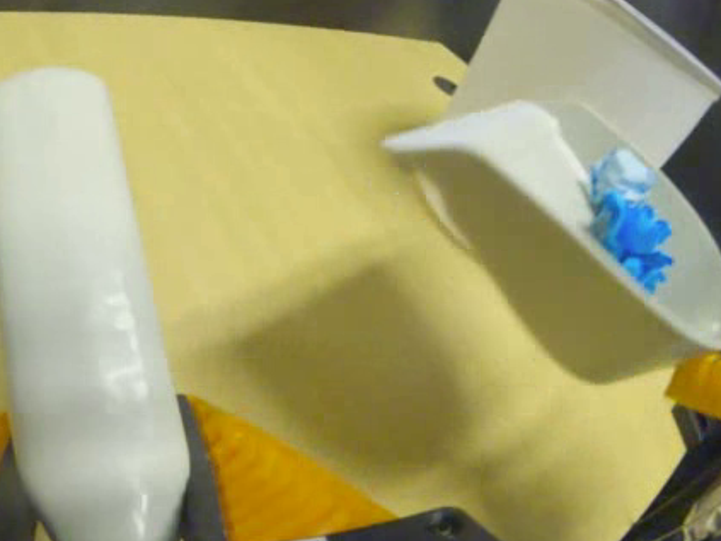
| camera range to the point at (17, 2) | 16.8 in |
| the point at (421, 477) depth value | 13.5 in |
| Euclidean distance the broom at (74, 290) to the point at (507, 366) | 15.7 in |
